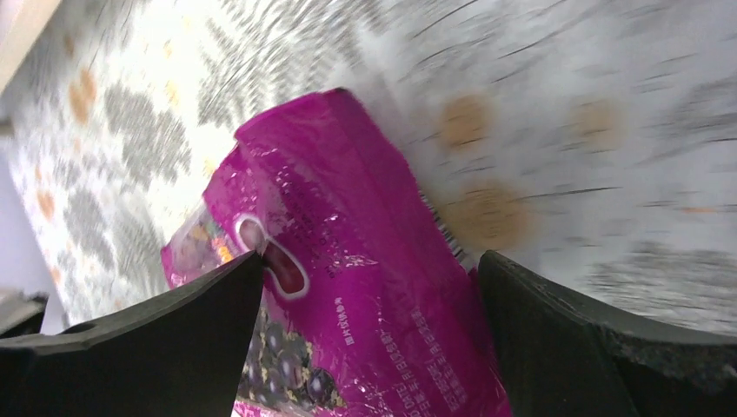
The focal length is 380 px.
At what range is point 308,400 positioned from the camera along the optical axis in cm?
13.8

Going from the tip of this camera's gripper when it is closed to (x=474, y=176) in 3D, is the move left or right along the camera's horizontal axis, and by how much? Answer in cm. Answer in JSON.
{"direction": "right", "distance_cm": 4.1}

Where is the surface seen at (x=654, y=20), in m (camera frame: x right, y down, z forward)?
(0.079, -0.054, 0.104)

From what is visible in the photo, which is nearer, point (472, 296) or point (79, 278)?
point (472, 296)

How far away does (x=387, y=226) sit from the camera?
12.9cm

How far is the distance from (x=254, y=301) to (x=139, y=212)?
10.73 inches

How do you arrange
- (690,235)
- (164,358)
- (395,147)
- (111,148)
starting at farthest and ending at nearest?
(111,148) > (395,147) > (690,235) > (164,358)

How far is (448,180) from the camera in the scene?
0.509ft

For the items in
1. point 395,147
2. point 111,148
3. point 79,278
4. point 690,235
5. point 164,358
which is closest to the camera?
point 164,358

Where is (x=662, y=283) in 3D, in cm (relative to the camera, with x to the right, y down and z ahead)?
(9.5, 2.3, 12.1)

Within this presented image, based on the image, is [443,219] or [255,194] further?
[443,219]

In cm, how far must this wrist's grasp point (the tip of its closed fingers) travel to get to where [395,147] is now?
4.8

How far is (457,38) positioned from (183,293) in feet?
0.404

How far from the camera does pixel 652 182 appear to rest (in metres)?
0.115

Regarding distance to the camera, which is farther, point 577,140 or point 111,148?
point 111,148

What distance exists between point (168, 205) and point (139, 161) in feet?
0.158

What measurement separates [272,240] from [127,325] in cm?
6.3

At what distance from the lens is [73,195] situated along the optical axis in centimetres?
44.6

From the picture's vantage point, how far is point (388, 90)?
15.9 cm

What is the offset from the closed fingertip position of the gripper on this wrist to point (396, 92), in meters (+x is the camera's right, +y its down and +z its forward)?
(0.011, -0.069, 0.008)

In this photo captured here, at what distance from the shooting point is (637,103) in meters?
0.111

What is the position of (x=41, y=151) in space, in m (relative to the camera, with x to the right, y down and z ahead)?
(-0.416, -0.077, 0.467)

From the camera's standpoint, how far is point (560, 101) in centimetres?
12.3

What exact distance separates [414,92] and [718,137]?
97 millimetres

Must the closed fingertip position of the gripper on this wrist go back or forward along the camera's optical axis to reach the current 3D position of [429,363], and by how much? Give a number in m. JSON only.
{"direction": "back", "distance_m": 0.031}

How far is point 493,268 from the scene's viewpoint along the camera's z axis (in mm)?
130

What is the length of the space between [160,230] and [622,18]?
351 millimetres
